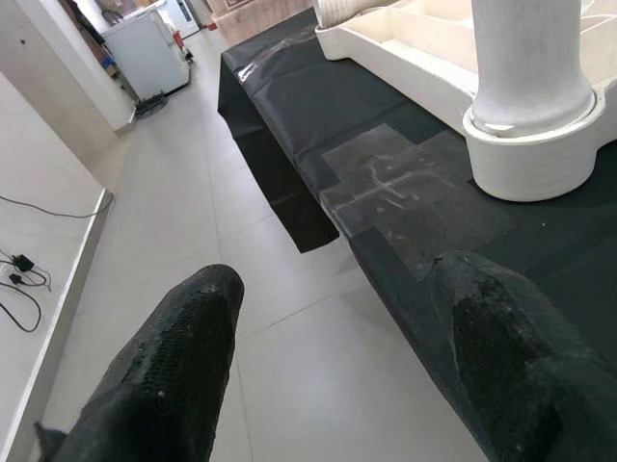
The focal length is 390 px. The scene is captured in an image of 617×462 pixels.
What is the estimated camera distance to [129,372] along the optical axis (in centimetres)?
6.1

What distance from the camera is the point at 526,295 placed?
7.1cm

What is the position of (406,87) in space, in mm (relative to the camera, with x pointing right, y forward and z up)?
(83, 335, 123)

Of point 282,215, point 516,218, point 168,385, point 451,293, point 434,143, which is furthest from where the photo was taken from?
point 282,215

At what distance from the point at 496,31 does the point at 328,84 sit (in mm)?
305

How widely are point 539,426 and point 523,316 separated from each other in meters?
0.02

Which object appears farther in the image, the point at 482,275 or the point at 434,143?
the point at 434,143

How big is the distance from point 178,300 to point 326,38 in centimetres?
47.0

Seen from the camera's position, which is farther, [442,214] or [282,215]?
[282,215]

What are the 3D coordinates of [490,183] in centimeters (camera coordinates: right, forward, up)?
(10.5, 22.5, 2.7)

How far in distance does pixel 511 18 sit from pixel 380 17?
276 millimetres

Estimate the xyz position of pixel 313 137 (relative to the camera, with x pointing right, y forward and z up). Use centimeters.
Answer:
(0.4, 38.7, 9.2)

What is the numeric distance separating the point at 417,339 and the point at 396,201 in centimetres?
9.9

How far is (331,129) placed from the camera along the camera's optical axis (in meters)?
0.38

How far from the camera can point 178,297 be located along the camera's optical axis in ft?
0.26

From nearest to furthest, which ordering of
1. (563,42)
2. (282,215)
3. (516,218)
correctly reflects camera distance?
(563,42) < (516,218) < (282,215)

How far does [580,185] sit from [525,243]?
49 mm

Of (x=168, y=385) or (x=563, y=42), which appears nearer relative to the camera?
(x=168, y=385)

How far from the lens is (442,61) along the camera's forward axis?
352 millimetres

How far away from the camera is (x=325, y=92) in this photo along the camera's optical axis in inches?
17.74

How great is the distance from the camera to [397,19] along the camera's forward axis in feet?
1.32

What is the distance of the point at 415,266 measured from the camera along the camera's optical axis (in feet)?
0.75

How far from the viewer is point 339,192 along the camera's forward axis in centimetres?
30.5
